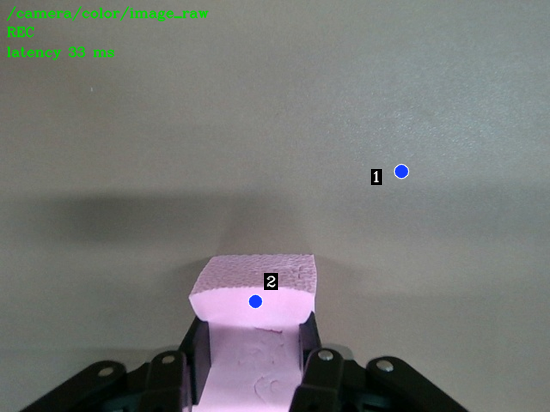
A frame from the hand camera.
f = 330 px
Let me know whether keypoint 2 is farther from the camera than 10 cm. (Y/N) Y
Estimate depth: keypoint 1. 18.7 cm
